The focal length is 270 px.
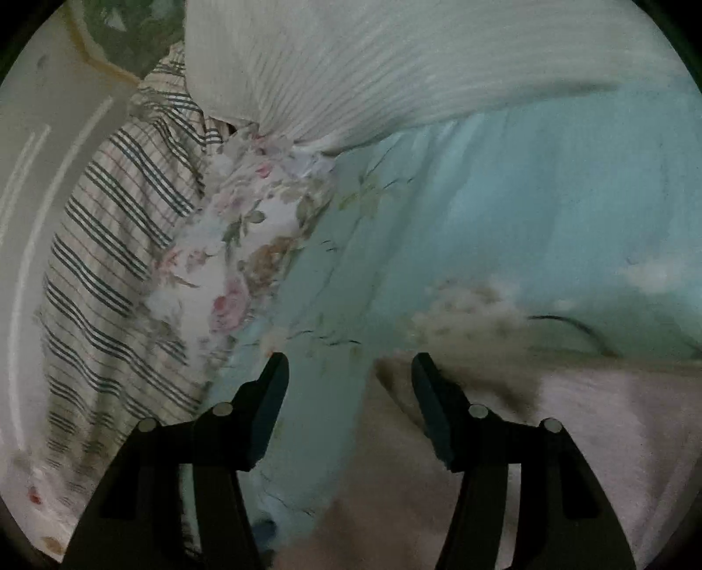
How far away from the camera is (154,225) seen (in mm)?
415

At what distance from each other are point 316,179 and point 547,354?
0.330 meters

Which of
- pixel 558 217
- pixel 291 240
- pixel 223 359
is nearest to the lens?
pixel 558 217

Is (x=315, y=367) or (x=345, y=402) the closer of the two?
(x=345, y=402)

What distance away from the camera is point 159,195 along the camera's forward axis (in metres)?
0.404

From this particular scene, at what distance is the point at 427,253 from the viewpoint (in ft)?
0.483

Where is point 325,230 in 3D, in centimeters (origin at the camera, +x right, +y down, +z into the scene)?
(-2.3, -6.1, 26.7)

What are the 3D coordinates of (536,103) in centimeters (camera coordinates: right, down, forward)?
(10.6, -10.6, 9.7)

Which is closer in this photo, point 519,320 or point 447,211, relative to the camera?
point 519,320

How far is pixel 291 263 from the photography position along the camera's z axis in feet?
1.049

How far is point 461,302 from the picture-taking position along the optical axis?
121 mm

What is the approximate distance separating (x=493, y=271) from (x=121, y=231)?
556mm

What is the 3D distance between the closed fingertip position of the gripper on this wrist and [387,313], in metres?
0.043

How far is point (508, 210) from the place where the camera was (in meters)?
0.110

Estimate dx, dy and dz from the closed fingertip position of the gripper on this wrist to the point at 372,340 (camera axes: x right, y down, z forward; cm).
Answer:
(1.3, -0.7, 3.2)

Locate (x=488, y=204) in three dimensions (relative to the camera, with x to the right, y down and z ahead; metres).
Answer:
(0.071, -0.045, 0.121)

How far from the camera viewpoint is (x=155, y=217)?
411mm

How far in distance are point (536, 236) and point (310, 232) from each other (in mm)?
243

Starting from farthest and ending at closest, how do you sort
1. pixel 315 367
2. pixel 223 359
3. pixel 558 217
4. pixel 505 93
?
1. pixel 223 359
2. pixel 315 367
3. pixel 505 93
4. pixel 558 217

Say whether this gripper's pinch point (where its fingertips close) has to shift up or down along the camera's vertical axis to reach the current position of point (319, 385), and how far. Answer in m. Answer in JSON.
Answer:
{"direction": "down", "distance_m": 0.032}

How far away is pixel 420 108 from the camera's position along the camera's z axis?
7.13 inches

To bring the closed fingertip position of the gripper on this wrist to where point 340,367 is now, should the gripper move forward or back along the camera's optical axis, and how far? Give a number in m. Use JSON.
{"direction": "forward", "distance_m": 0.047}

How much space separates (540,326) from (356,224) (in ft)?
0.542

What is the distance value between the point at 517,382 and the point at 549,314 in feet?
0.096

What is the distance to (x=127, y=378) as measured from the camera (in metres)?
0.390

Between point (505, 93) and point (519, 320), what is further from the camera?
point (505, 93)

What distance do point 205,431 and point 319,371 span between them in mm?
132
